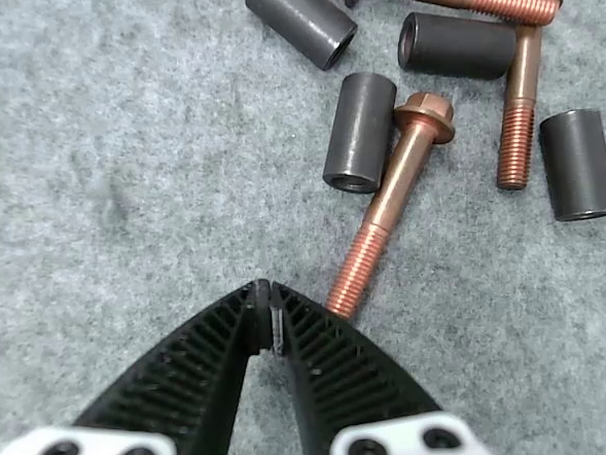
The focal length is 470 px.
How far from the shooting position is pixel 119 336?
5.44 inches

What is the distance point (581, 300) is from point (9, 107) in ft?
0.636

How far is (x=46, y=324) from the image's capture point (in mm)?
136

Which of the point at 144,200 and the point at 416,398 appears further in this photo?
the point at 144,200

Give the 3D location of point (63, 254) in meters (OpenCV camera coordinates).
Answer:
(-0.073, 0.008, 0.140)

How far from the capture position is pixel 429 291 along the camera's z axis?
0.151m

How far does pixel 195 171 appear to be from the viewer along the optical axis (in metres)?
0.149

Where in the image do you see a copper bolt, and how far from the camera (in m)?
(394,201), 0.145 m

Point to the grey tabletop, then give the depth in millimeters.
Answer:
[105, 160], 146 millimeters

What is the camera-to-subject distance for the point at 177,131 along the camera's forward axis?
0.151 m

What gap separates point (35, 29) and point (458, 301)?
6.48 inches

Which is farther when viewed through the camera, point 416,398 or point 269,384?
point 269,384

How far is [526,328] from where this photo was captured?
0.499 feet

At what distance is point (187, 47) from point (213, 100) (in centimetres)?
2.1

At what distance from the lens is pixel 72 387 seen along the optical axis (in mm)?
134

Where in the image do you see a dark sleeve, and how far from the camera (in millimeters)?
(361,131), 138 millimeters

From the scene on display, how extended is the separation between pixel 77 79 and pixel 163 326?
0.085 m

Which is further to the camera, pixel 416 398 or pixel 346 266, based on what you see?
pixel 346 266

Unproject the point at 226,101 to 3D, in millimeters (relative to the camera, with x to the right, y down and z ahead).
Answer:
(-25, -42, 154)

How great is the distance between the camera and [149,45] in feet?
0.507
